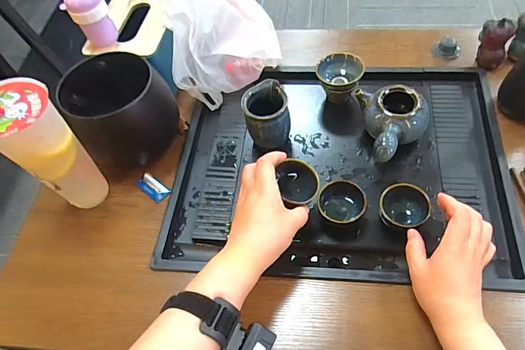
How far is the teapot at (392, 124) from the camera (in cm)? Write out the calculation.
Endpoints: (359, 89), (381, 163)
Actual size: about 11.3 cm
Size in the image = sqrt((381 - 359)^2 + (163 - 89)^2) = 77 px
Focal length: about 380 px
Distance = focal length * actual size / size in the image = 380 * 11.3 / 77 = 55.8 cm
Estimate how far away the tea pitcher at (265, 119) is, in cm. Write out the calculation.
Endpoints: (263, 80), (281, 150)
Actual size: about 10.6 cm
Size in the image = sqrt((281 - 263)^2 + (150 - 80)^2) = 72 px
Distance = focal length * actual size / size in the image = 380 * 10.6 / 72 = 55.9 cm
